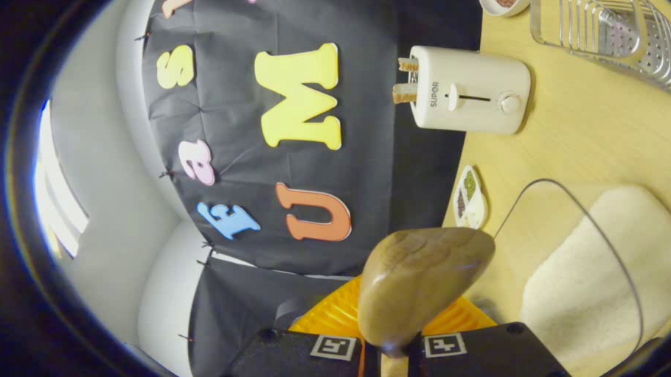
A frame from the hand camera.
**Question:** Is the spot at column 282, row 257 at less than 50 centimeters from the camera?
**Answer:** No.

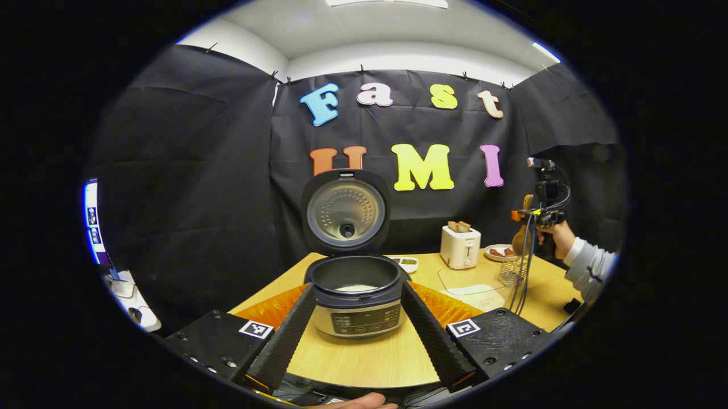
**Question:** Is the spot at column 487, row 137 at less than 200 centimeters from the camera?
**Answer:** Yes.

